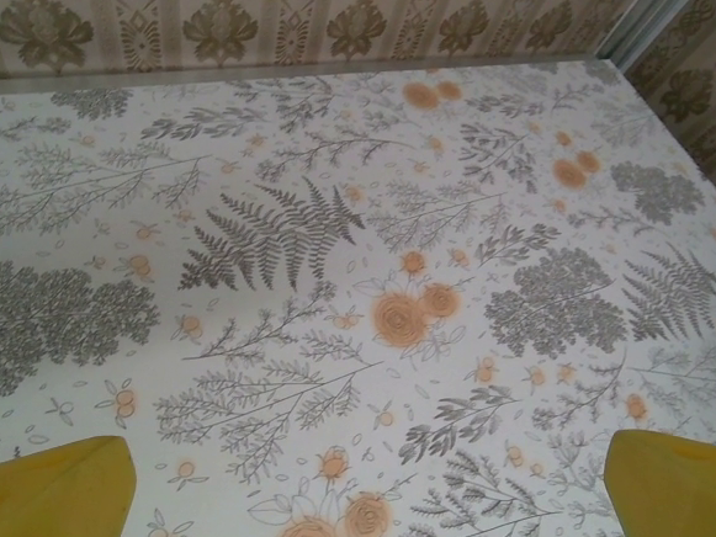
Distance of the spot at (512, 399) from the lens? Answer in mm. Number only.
365
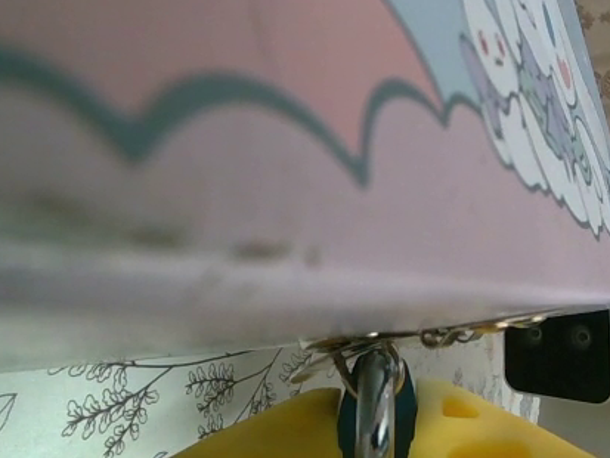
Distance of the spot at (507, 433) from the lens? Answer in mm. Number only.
73
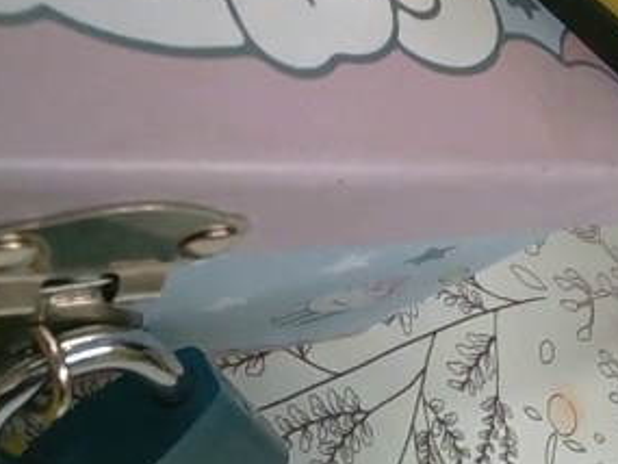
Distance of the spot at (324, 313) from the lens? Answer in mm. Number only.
125
